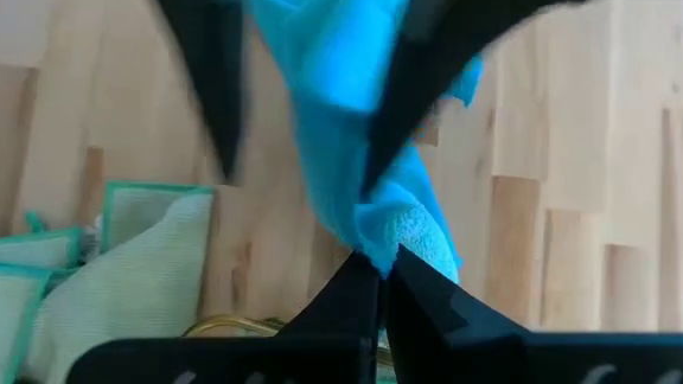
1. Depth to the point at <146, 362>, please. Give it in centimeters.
Its depth is about 4 centimetres.
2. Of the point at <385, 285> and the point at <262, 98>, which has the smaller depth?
The closer one is the point at <385, 285>.
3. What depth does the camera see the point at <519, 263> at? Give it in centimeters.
The depth is 29 centimetres.
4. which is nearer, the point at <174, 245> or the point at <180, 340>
I'd say the point at <180, 340>.
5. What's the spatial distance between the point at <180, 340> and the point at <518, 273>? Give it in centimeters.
Just about 30 centimetres.
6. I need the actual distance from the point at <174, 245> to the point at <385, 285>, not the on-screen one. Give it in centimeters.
Close to 21 centimetres.
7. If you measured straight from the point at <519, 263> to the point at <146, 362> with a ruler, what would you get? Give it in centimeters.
About 30 centimetres apart.
